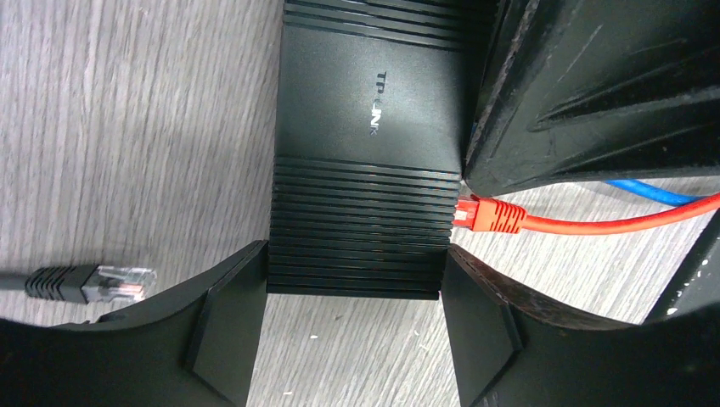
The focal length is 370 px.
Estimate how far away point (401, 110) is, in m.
0.117
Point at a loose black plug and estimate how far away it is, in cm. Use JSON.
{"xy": [90, 281], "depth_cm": 13.5}
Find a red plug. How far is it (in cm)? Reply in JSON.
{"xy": [487, 214], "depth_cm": 14.4}
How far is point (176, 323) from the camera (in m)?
0.072
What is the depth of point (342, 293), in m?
0.134
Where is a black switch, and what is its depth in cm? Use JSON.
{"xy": [365, 127], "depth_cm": 11.7}
